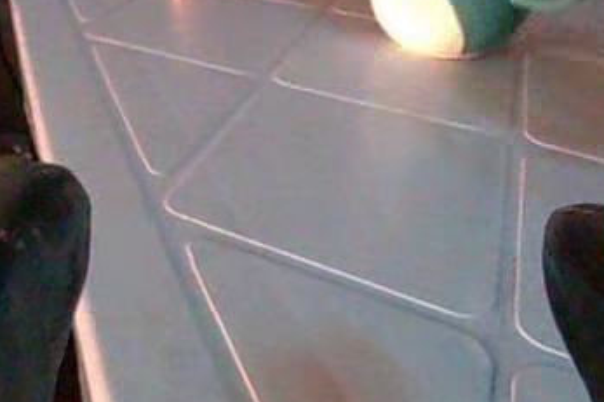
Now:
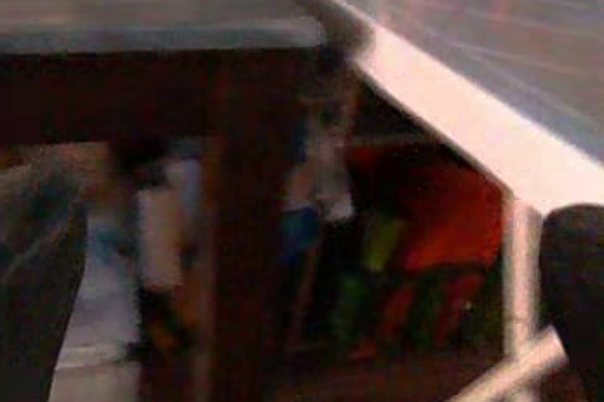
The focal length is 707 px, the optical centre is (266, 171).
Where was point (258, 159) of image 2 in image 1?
out of view
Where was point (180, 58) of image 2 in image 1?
out of view
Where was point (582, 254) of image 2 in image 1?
on the gripper
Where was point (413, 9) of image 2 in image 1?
out of view
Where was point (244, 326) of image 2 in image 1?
out of view
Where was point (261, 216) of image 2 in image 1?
out of view
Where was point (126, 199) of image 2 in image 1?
out of view
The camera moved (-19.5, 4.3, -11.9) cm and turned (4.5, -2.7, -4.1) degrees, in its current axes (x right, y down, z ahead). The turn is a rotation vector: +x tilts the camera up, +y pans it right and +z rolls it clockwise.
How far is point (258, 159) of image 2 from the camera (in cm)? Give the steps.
Match in image 1: out of view, so can't triangulate
Depth ≈ 55.2 cm
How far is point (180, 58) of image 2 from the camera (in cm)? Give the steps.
Match in image 1: out of view, so can't triangulate
Depth ≈ 48.0 cm
